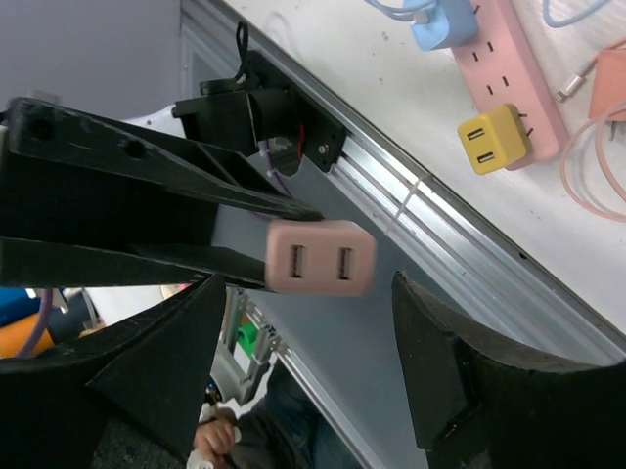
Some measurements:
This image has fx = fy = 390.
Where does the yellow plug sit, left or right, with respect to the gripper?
Right.
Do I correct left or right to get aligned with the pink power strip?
Right.
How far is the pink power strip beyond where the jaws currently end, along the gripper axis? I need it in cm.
About 19.5 centimetres.
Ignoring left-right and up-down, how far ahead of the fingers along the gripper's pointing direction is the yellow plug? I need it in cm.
About 13.5 centimetres.
